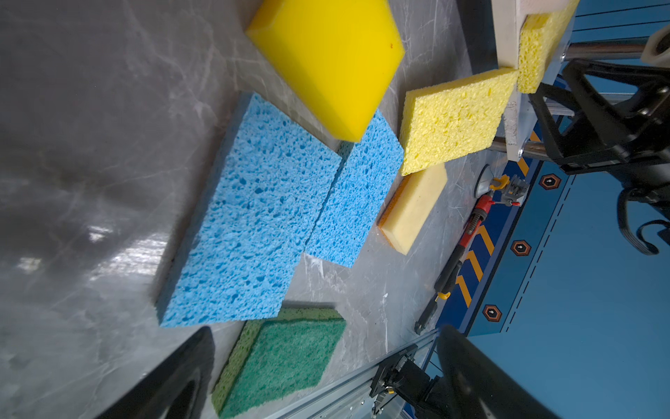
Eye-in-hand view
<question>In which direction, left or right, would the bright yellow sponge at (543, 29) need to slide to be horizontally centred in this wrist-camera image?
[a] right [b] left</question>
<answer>[b]</answer>
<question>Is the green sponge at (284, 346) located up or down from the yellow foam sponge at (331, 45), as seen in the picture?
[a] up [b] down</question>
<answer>[b]</answer>
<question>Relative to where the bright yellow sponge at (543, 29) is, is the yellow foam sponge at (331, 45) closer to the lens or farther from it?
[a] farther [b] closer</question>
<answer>[b]</answer>
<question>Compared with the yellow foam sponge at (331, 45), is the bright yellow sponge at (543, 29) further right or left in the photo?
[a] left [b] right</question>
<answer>[b]</answer>
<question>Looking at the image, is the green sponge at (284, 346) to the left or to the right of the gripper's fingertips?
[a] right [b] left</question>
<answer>[b]</answer>
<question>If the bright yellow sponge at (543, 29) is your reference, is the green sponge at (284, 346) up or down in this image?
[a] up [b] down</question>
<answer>[b]</answer>
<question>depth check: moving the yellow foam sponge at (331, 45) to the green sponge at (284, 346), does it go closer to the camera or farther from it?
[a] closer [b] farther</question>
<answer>[b]</answer>
